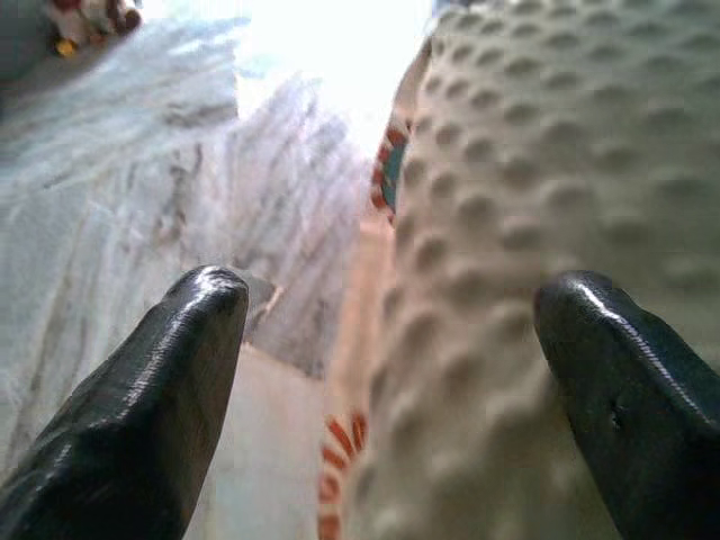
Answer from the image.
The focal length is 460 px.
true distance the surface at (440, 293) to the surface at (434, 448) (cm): 4
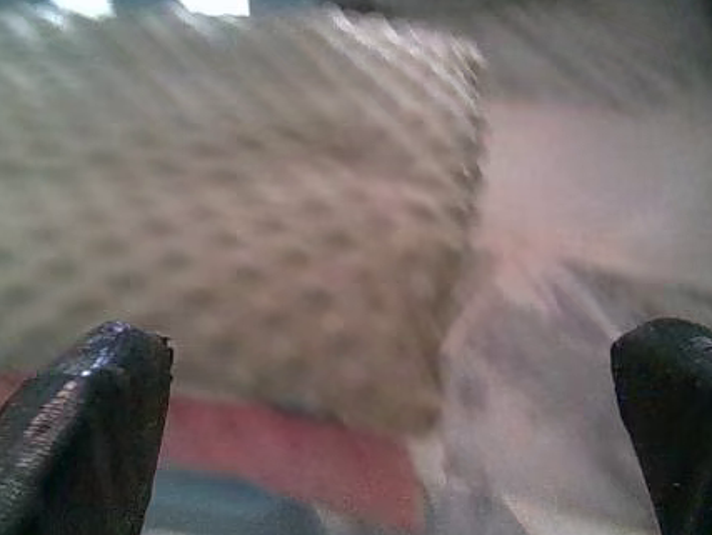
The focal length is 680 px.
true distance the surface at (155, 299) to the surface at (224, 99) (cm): 12
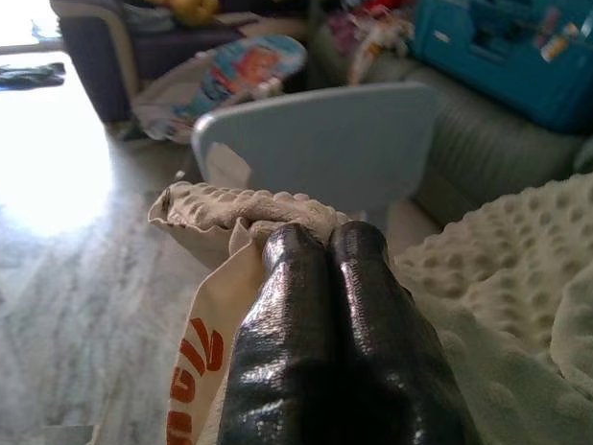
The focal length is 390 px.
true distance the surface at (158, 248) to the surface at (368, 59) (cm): 92
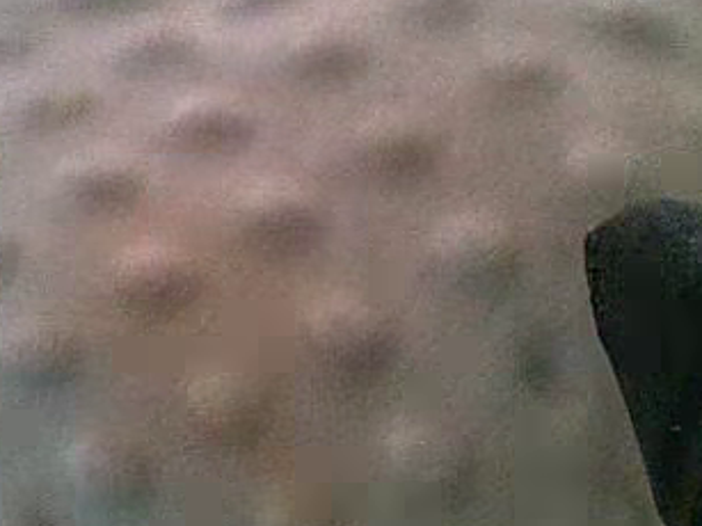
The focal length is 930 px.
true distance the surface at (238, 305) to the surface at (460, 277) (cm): 3
